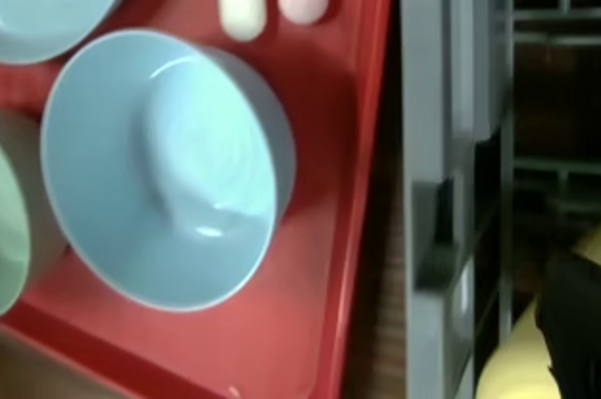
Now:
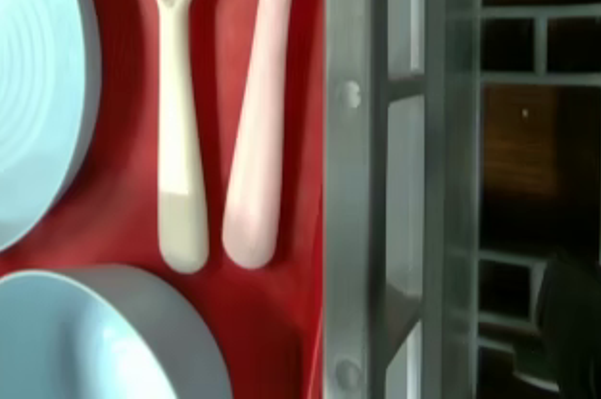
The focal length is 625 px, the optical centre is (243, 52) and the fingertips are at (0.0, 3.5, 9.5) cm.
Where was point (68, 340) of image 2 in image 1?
[142, 109]
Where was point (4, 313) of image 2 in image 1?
[95, 75]
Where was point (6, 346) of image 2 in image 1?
[92, 113]
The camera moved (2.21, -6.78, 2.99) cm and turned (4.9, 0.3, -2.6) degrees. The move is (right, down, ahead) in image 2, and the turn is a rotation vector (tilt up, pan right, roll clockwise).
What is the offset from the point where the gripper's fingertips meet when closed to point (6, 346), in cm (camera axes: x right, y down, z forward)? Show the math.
In image 1: (92, 113)
Lens distortion: small
Corrected for the turn = (92, 113) rotated by (-4.9, -0.3, 2.6) degrees = (83, 161)
Parallax in y = 161 - 346 = -185 px
Pixels from centre = 161 - 52 = 109 px
Depth = (focal length · move down - pixels from centre · move ahead) / parallax = (625 · (-6.78) - 109 · 2.99) / (-185) = (-4237.5 - 325.91) / (-185) = -4563.41 / (-185) = 24.7 cm
Right of the camera ≈ -9.4 cm
Down from the camera ≈ 11.8 cm
Offset = (right, down, depth) - fingertips = (-9.4, 11.8, 24.7) - (0.0, 3.5, 9.5) = (-9.4, 8.3, 15.2) cm
If I closed now, would that point be between the fingertips? no
